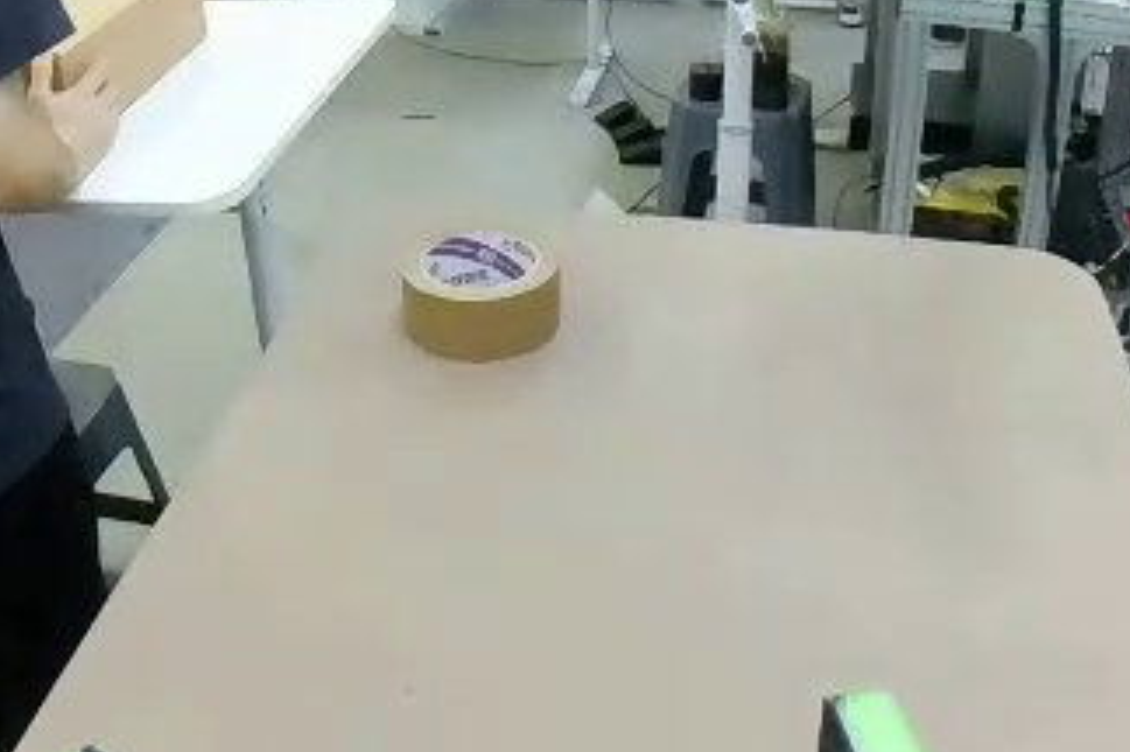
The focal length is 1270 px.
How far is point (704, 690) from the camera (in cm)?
59.2
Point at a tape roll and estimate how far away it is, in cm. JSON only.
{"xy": [477, 285], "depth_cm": 85.2}
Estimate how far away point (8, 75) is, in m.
0.820
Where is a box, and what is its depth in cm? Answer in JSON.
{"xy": [134, 5], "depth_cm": 130.2}
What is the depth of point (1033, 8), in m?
2.028
